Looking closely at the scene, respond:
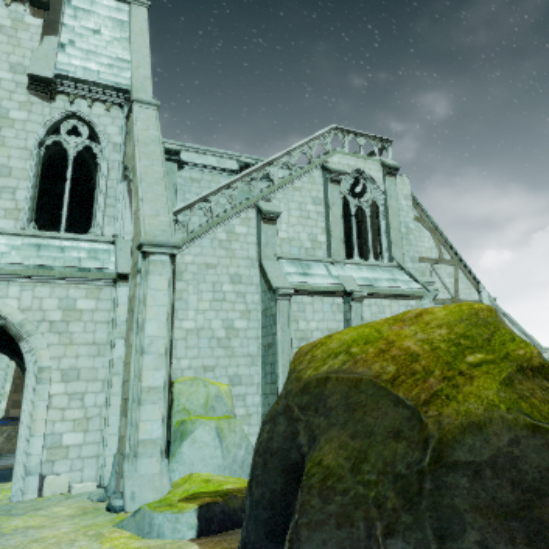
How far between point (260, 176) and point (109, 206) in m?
6.03

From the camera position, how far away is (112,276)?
16.1 m

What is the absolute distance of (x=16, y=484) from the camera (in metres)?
14.5

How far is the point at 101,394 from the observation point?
15.6 m

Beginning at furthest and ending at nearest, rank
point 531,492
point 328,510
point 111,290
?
point 111,290 > point 328,510 > point 531,492

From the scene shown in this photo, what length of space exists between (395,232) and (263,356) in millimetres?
8527

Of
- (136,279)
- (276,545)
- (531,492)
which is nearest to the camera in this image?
(531,492)

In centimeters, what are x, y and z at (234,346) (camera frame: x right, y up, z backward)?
(-129, -251, -1877)

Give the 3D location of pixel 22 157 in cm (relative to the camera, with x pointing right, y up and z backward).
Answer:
(-769, 374, -1670)

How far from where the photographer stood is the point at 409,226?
26.7 metres

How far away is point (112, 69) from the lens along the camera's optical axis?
18.5 metres

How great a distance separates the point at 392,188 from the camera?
22910 millimetres

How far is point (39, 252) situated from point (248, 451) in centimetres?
834

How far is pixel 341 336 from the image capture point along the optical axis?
8.04 metres

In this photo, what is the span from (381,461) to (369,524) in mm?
641

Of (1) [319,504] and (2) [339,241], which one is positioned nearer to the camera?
(1) [319,504]

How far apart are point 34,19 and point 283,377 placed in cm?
1489

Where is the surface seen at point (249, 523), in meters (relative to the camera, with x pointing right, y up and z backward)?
(-0.25, -3.22, -7.01)

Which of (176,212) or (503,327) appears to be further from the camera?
(176,212)

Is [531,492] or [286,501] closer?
[531,492]

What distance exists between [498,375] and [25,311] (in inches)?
529

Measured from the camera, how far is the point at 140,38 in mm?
20204

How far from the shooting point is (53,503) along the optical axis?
13.4 metres
